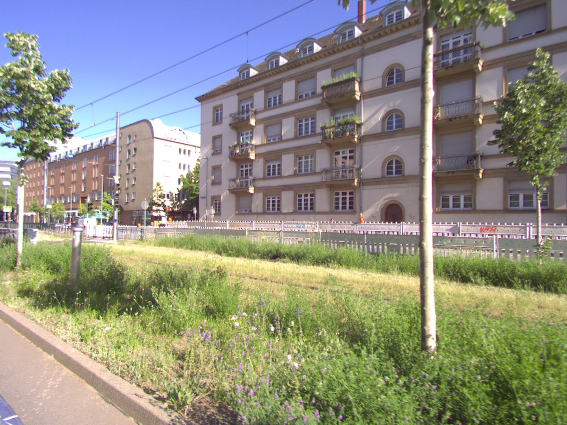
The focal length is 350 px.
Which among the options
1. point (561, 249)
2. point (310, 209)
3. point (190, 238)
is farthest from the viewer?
point (310, 209)

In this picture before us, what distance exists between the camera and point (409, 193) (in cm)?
2435

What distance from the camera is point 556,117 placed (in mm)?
10517

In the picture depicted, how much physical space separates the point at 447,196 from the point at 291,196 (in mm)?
12279

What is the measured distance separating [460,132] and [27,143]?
2275 centimetres

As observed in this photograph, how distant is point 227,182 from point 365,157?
15134 mm

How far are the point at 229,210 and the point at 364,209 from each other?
14747 mm

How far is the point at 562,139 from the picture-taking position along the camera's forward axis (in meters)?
10.1

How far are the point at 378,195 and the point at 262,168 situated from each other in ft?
38.5

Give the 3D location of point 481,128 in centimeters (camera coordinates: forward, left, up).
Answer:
(2187, -1174, 489)

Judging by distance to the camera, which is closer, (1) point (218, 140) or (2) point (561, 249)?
(2) point (561, 249)

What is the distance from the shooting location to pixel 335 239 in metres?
15.1

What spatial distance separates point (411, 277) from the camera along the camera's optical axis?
10.4 meters

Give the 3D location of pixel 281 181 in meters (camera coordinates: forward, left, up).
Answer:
(31.46, 0.25, 2.71)

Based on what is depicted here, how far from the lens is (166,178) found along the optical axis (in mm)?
62190

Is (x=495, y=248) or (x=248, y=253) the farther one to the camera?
(x=248, y=253)

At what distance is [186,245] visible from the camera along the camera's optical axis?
19.0 m

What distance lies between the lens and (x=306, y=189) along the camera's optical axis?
29679mm

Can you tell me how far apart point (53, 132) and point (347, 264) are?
30.8 feet

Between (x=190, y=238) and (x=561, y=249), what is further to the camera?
(x=190, y=238)

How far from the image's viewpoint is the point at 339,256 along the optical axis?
12018 millimetres

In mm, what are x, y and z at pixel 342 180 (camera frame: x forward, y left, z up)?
(26656, -4328, 2297)

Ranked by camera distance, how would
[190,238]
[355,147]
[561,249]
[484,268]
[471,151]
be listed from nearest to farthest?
[484,268]
[561,249]
[190,238]
[471,151]
[355,147]
